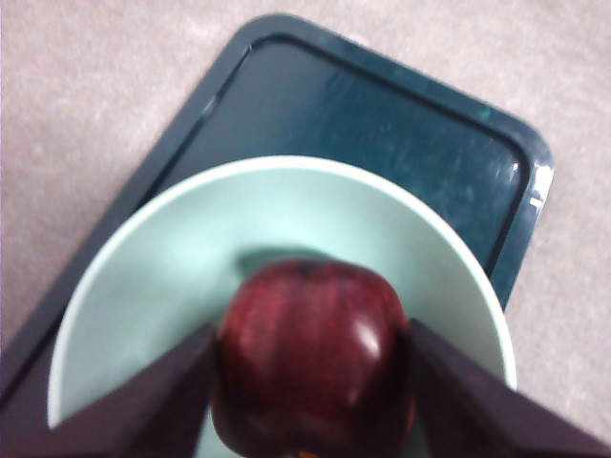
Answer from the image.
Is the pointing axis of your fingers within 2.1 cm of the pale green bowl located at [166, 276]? No.
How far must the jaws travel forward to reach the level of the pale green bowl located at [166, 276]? ~3.1 cm.
